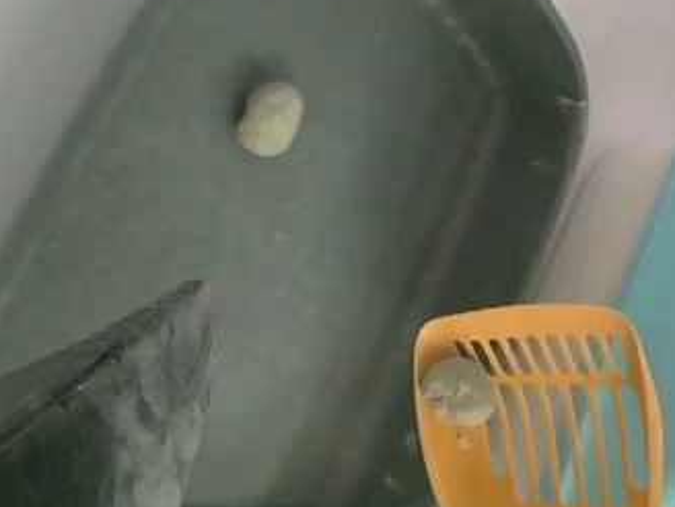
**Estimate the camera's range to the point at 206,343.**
about 5.9 in

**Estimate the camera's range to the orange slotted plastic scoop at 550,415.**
about 12.5 in

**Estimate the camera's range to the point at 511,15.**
about 17.0 in

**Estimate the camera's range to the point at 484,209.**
about 18.9 in

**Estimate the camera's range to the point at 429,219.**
about 18.6 in

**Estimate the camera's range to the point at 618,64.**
about 22.2 in

